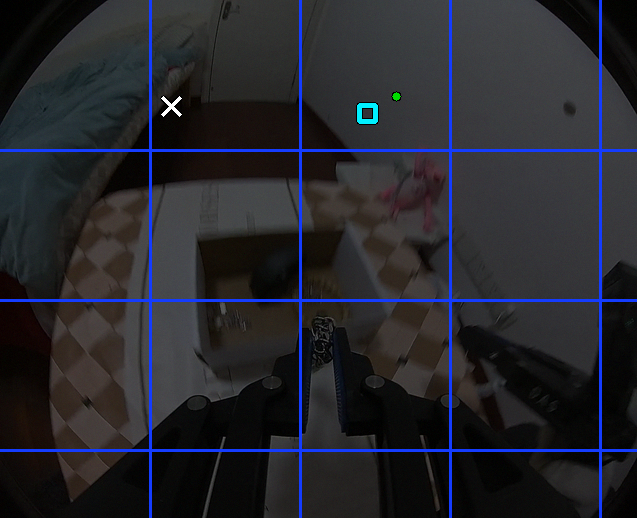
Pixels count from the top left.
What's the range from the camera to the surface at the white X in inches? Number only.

60.3

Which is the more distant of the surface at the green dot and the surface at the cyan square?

surface at the cyan square

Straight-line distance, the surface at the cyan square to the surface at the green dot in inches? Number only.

10.3

